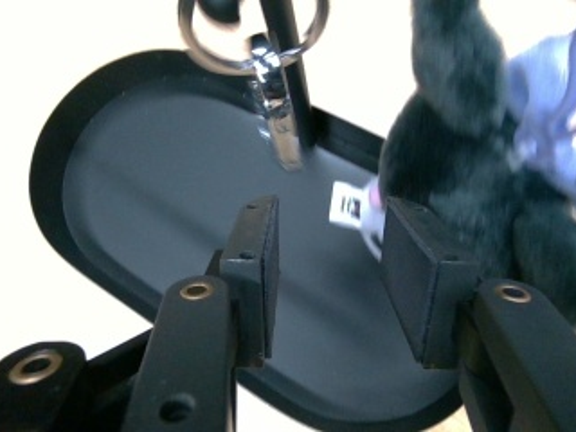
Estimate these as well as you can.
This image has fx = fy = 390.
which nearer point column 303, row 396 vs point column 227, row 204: Point column 303, row 396
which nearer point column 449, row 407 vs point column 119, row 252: Point column 449, row 407
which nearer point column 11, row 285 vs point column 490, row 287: Point column 490, row 287
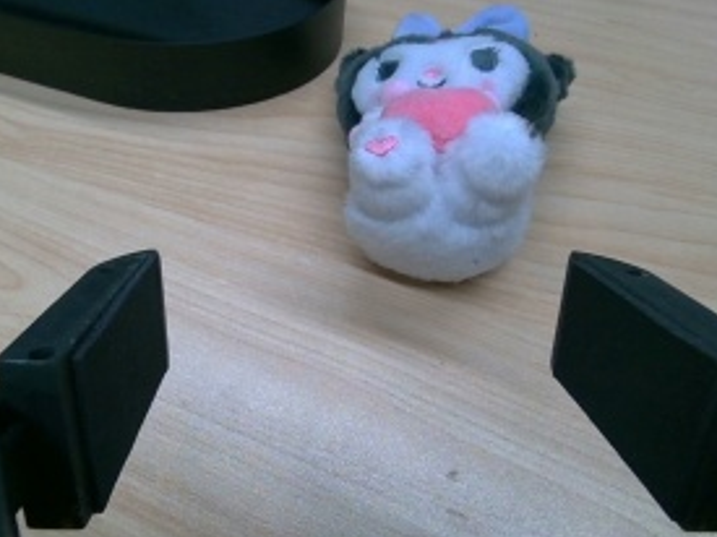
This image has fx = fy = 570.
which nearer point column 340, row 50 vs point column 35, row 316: Point column 35, row 316
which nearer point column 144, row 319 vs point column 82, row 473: Point column 82, row 473
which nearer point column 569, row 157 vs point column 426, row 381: Point column 426, row 381
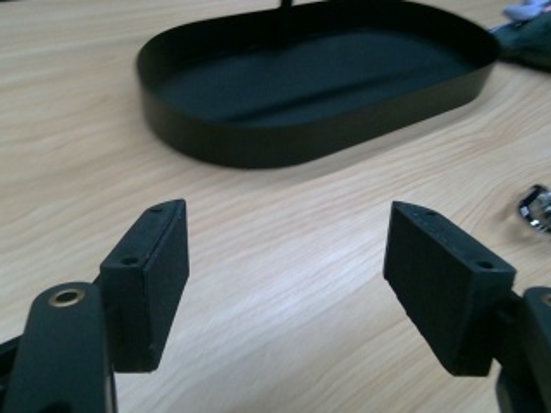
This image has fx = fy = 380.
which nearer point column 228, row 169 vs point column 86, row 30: Point column 228, row 169
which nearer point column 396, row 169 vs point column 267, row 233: Point column 267, row 233
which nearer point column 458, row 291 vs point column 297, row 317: Point column 458, row 291
